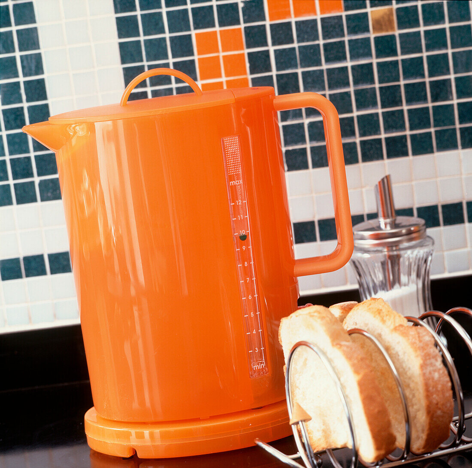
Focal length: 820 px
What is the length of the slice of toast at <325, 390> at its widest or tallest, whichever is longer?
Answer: 10.7 cm or so.
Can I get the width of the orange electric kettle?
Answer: It's about 26.0 cm across.
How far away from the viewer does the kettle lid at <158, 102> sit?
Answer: Depth: 57.4 cm.
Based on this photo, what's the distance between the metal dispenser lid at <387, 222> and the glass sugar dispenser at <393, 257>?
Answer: I'd say 3.1 cm.
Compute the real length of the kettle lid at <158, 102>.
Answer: It's 15.3 cm long.
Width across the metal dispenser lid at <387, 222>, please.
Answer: 6.1 cm or so.
